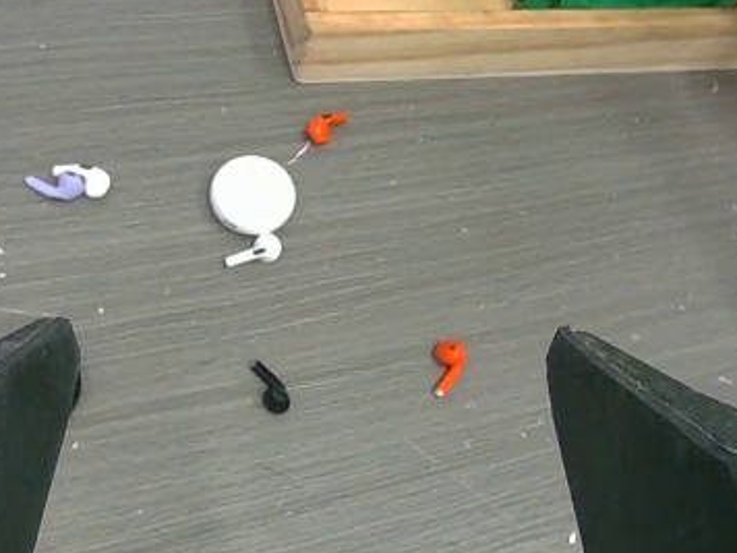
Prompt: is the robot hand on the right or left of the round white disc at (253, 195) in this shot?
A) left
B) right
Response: B

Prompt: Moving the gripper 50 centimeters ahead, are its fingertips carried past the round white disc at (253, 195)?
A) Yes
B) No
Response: A

